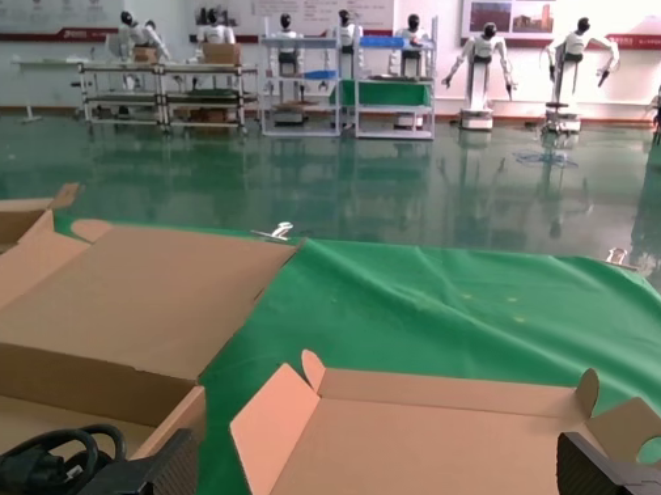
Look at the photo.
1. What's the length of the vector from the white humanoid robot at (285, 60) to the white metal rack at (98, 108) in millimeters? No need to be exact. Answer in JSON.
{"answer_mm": 2174}
